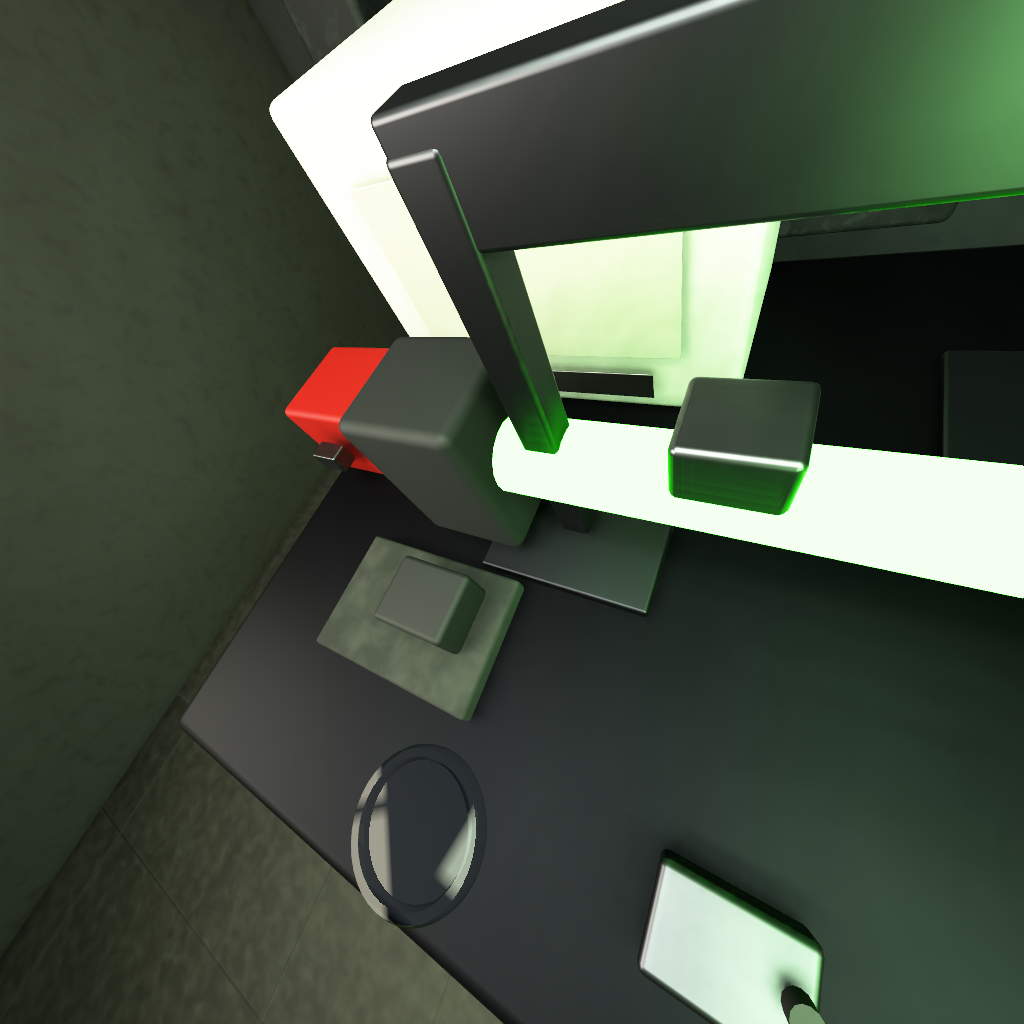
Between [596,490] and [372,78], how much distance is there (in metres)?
0.511

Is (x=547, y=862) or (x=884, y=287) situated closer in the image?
(x=547, y=862)

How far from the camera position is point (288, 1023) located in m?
1.088

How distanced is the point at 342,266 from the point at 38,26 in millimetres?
1021

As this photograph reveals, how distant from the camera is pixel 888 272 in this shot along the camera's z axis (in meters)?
0.692

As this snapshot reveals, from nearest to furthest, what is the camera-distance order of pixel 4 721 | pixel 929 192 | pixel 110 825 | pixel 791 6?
pixel 791 6, pixel 929 192, pixel 4 721, pixel 110 825

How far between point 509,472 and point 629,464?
140 mm

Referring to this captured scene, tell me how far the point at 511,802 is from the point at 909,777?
40.9cm

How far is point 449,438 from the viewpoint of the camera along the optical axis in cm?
41.2

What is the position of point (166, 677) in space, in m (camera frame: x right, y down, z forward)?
(-1.450, 0.695, 1.718)

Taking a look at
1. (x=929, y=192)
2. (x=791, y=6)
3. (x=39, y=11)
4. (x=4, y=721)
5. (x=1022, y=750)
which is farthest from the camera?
(x=4, y=721)

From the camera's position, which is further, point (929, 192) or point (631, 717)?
point (631, 717)

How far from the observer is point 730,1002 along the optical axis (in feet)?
1.082

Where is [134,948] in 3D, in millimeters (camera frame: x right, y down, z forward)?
(-1208, 1397, 1310)

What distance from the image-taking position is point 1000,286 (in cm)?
61.4

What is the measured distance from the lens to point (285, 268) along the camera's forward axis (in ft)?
5.901

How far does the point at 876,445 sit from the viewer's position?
1.835ft

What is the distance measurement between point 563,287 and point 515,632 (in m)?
0.490

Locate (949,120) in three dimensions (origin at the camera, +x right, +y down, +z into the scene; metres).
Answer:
(0.156, -0.140, 0.146)

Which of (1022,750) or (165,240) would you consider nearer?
(1022,750)

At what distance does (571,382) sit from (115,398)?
5.349 ft

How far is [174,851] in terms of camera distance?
1425 millimetres

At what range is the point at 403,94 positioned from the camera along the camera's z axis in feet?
0.727
